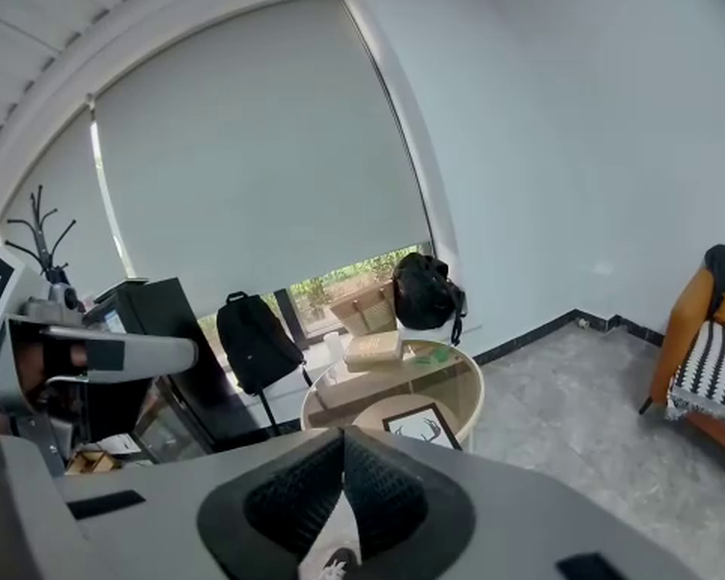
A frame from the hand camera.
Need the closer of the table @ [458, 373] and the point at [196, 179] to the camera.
The table @ [458, 373].

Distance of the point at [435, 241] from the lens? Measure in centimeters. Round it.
132 cm.

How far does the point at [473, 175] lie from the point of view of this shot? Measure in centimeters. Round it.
106 cm.

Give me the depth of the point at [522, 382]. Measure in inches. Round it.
43 in.

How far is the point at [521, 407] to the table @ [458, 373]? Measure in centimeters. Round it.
55 cm.

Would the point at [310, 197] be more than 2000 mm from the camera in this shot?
No.

